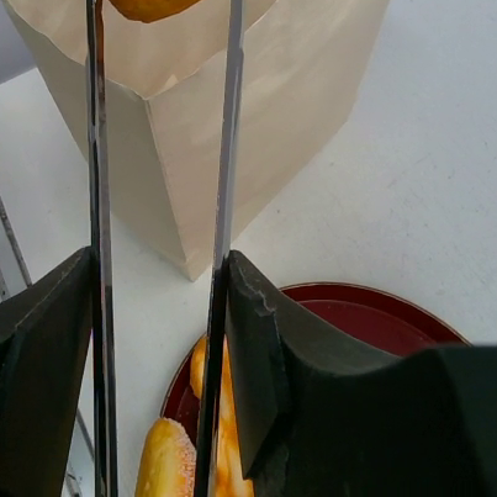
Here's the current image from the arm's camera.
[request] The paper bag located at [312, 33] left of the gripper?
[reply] No.
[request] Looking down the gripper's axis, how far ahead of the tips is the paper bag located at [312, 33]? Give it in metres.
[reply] 0.187 metres from the fingertips.
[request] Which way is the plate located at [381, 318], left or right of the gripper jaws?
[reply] The answer is right.
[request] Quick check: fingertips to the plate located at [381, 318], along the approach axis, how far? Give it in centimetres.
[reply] About 12.2 centimetres, forward only.
